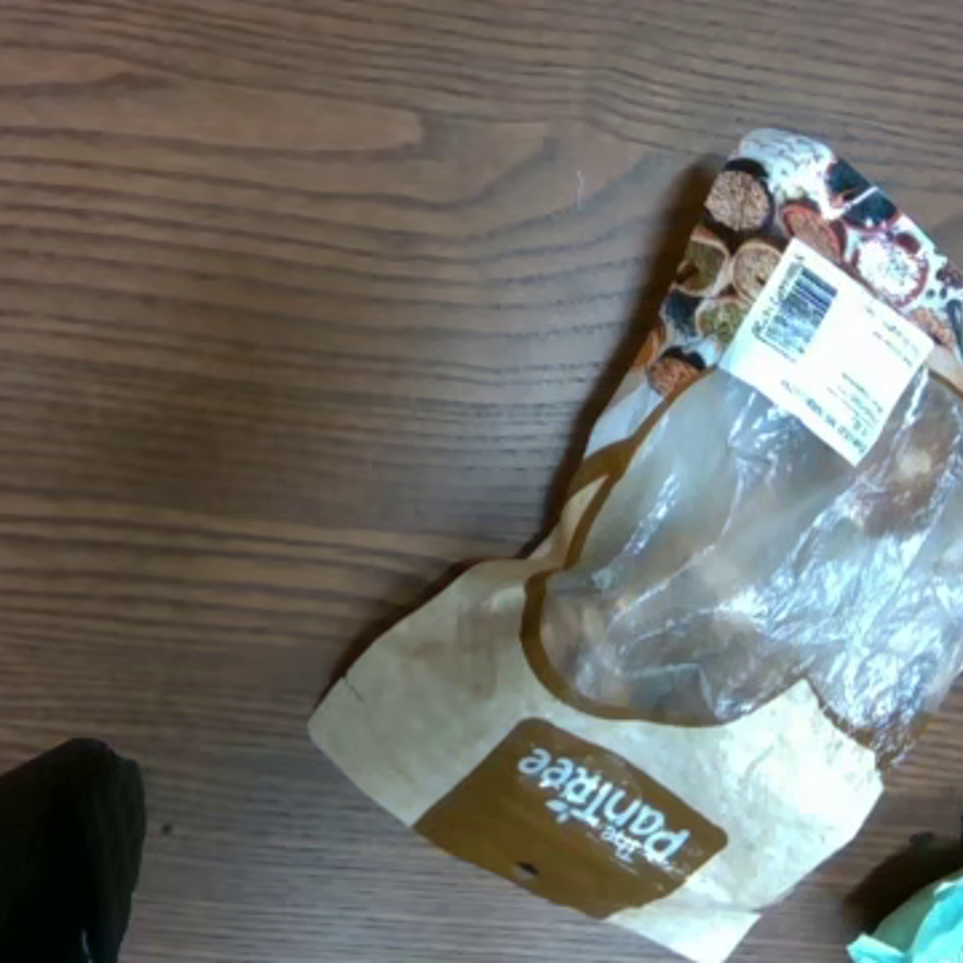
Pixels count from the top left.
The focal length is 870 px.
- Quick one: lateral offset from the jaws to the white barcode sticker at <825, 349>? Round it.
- 0.07 m to the right
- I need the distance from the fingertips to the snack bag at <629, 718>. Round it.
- approx. 0.13 m
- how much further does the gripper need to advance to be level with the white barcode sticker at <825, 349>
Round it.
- approx. 0.14 m
